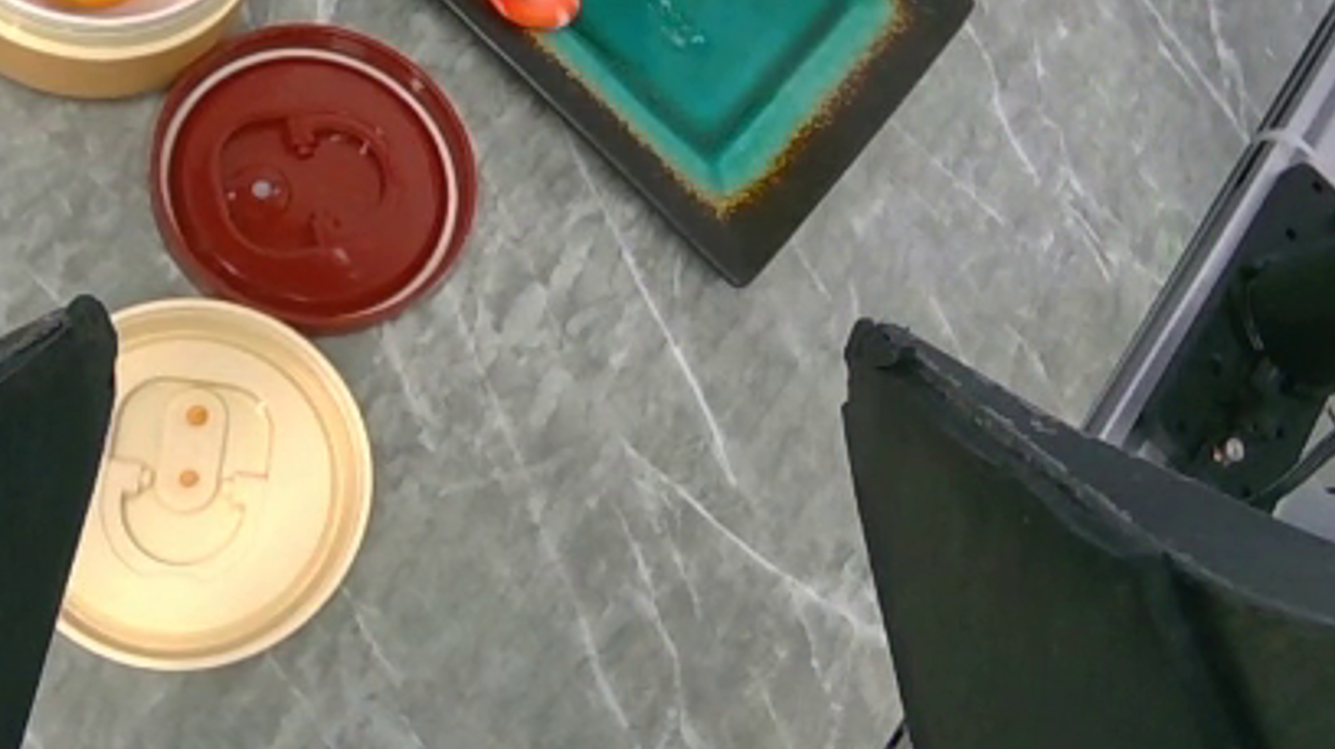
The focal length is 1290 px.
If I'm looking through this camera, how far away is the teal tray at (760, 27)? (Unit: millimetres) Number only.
564

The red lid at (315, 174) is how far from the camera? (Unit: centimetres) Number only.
47.4

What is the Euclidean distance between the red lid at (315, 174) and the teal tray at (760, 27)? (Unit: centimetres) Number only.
21.2

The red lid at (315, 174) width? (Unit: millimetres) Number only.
118

